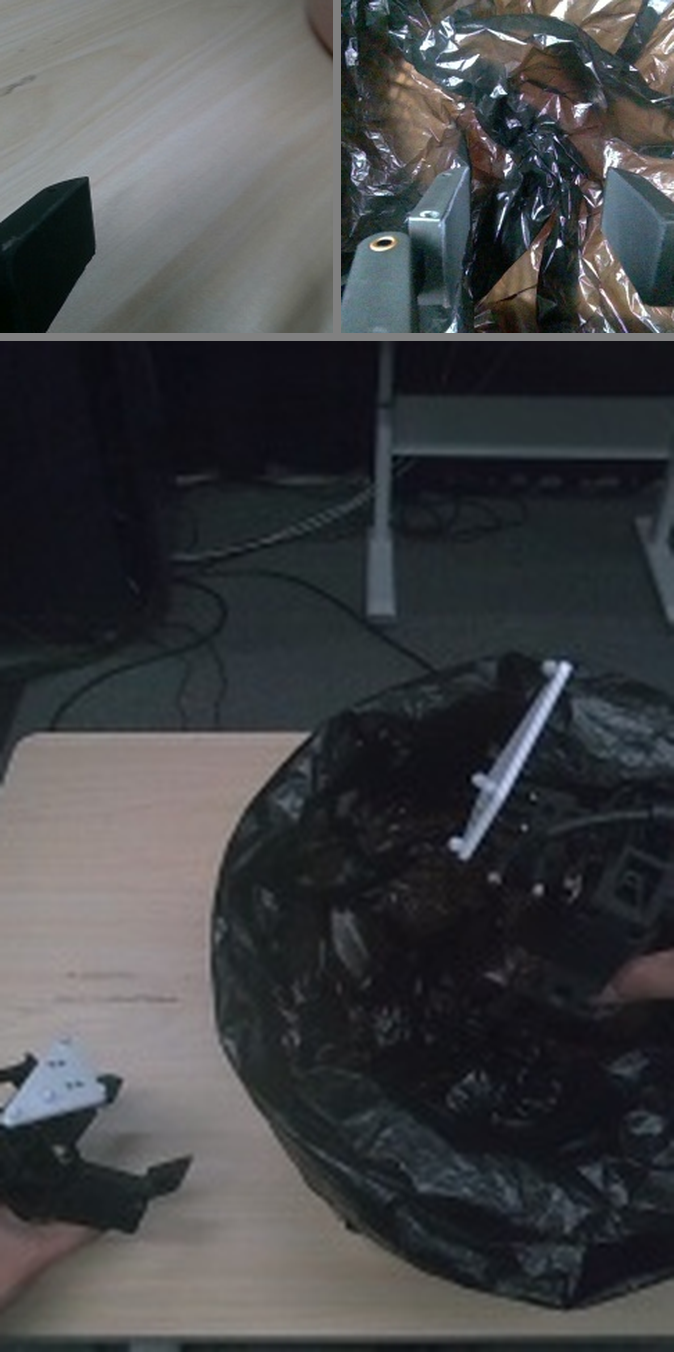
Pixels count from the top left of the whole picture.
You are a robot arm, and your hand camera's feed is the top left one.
Question: Between the spot at (218, 11) and the spot at (223, 332), what's closest to the camera? Use a full sentence.
Answer: Looking at the spot at (218, 11) and the spot at (223, 332), what sits nearer the lens is the spot at (223, 332).

Question: How far off is the spot at (28, 185) from whoever took this picture? No need to be exact. Use a full sentence.
Answer: Along the camera's viewing axis, the spot at (28, 185) is 15 cm out.

Question: Checking: how far is the spot at (188, 14) from my camera right now? No need to be exact. Use a full sentence.
Answer: Relative to the camera, the spot at (188, 14) sits at a depth of 21 cm.

Question: Need depth of the spot at (207, 126) from the camera. No need to be exact. Use a full sentence.
Answer: The distance between the lens and the spot at (207, 126) is 17 cm.

